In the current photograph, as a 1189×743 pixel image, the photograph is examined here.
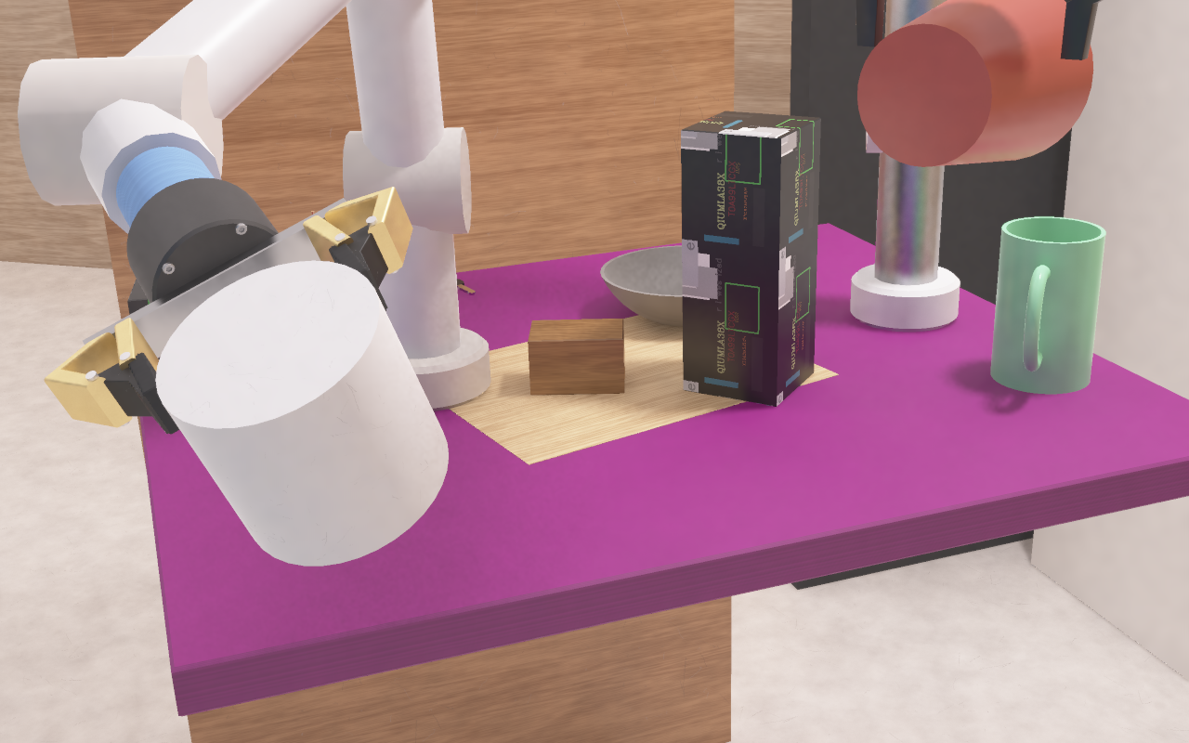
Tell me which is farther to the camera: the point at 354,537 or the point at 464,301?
the point at 464,301

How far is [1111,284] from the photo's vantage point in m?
2.090

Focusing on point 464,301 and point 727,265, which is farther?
point 464,301

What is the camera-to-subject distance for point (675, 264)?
48.31 inches

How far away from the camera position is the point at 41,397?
3294mm

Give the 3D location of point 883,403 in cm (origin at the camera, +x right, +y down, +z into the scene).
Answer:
(20.7, 2.3, 98.2)

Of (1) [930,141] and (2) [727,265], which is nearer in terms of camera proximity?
(1) [930,141]

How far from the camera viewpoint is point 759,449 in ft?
3.004

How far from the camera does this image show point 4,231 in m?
4.358

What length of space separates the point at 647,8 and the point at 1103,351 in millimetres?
1001

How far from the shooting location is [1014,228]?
100.6 cm

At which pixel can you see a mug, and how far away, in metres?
(1047, 304), 0.965 metres

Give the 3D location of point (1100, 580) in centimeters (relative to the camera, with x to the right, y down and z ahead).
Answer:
(81.7, 33.9, 222.4)

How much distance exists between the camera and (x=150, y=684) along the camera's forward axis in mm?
2147

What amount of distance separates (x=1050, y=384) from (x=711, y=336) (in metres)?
0.245

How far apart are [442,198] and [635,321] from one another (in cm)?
27.0

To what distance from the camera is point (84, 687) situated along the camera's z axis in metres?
2.144

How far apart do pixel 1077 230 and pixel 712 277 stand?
27.3 cm
